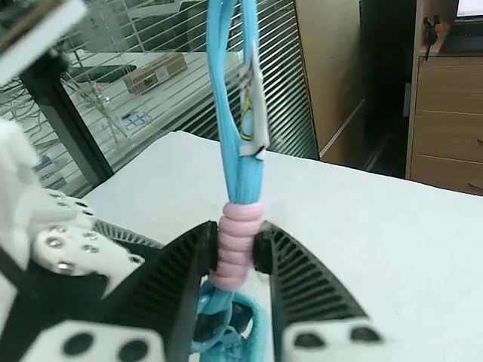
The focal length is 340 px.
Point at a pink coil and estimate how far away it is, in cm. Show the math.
Location: (240, 227)
Opposite edges: (217, 240), (252, 248)
Size in the image = √((252 − 217)² + (248 − 240)²) = 36 px
Physical size ≈ 1.3 cm
Distance = focal length × physical size / size in the image = 340 × 1.3 / 36 = 12.3 cm
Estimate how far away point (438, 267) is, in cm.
37.6
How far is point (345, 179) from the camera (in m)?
0.525
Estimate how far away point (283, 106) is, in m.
1.153
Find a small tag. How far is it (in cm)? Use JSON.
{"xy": [253, 113], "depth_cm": 11.7}
